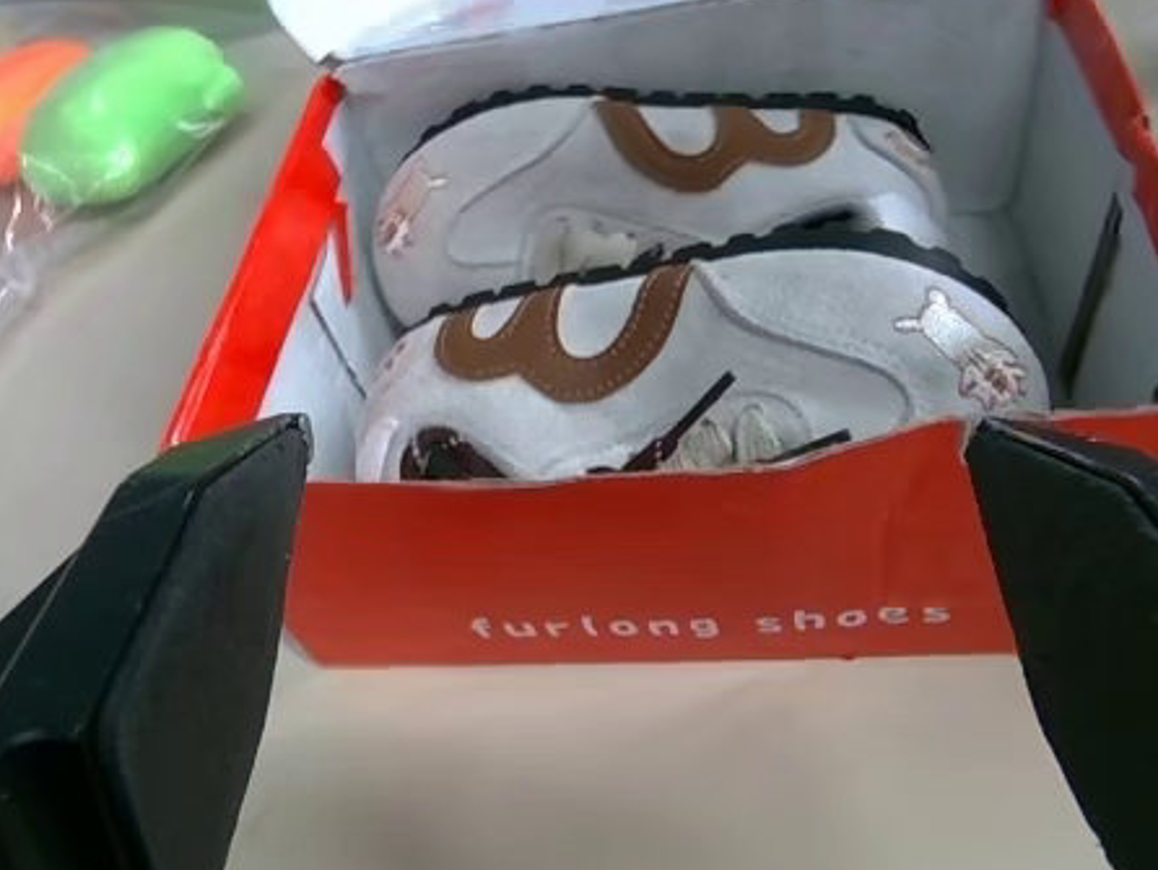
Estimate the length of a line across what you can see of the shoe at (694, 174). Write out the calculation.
Actual size ~ 14.3 cm
Opposite edges: (373, 222), (921, 141)
Size in pixels = sqrt((921 - 373)**2 + (222 - 141)**2) = 554 px
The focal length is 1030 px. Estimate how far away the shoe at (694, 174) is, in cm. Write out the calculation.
Distance from the camera = focal length * actual size / size in pixels = 1030 * 14.3 / 554 = 26.6 cm
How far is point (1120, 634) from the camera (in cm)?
7.6
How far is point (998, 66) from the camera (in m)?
0.254
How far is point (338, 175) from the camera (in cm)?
27.8
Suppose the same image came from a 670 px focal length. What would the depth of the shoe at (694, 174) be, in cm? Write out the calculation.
Distance from the camera = focal length * actual size / size in pixels = 670 * 14.3 / 554 = 17.3 cm
